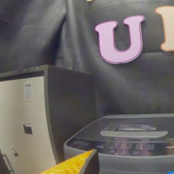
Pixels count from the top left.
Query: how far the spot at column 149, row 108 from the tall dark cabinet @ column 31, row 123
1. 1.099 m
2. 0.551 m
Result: 2
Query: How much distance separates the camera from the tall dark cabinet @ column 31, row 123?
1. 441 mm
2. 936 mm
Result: 1
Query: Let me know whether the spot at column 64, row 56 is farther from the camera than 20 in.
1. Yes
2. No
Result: 1
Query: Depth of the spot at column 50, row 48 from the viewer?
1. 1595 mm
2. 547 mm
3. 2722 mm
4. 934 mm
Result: 4
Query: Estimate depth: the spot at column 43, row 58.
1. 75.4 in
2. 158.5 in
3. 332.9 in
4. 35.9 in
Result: 4
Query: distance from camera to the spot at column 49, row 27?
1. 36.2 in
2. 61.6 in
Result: 1
